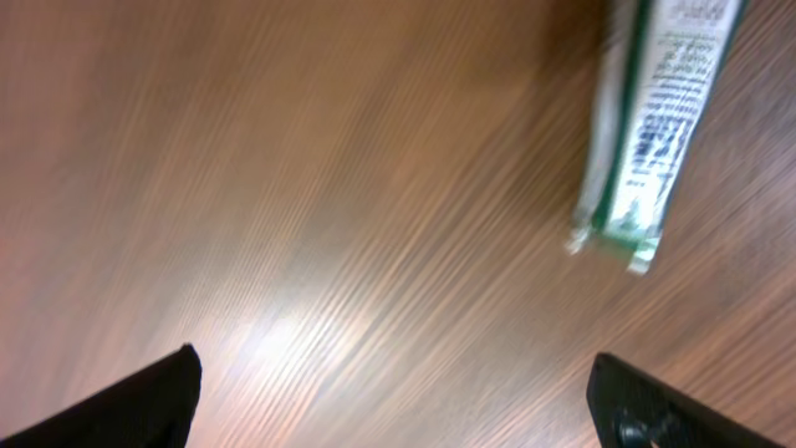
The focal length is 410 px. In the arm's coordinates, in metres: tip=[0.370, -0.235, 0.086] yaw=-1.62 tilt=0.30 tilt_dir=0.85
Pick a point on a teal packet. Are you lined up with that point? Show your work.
Teal packet: pixel (669, 35)
Spot straight below the gripper: (442, 252)
Offset right in the picture ≈ 0.065 m
Offset up in the picture ≈ 0.079 m
Picture right, in the arm's axes = (cos(yaw), sin(yaw)) = (cos(-1.62), sin(-1.62)) = (-0.049, -0.999)
Picture up, in the arm's axes = (-sin(yaw), cos(yaw)) = (0.999, -0.049)
Move = offset right × picture right + offset up × picture up = 0.065 × (-0.049, -0.999) + 0.079 × (0.999, -0.049) = (0.076, -0.069) m
New position = tip + move = (0.370, -0.235) + (0.076, -0.069) = (0.446, -0.304) m
Distance to move = √(0.076² + (-0.069)²) = 0.103 m
Lined up (within 0.02 m)? 0.103 ≥ 0.02, so no
